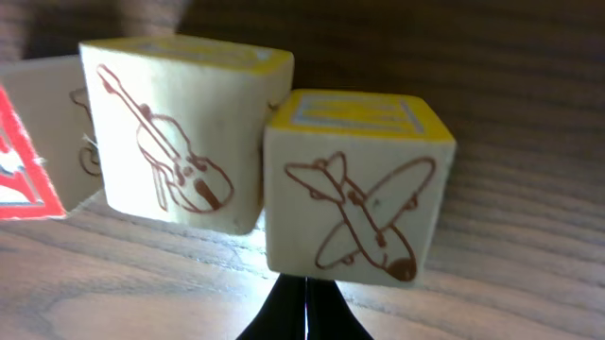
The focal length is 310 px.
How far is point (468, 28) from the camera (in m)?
0.06
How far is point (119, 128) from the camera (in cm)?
5.2
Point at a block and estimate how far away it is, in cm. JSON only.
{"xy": [360, 146], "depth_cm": 4.7}
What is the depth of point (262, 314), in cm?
6.1
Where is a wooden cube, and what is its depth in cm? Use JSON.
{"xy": [49, 160], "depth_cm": 5.9}
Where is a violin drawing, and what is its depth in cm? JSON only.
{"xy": [192, 180], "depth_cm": 5.4}
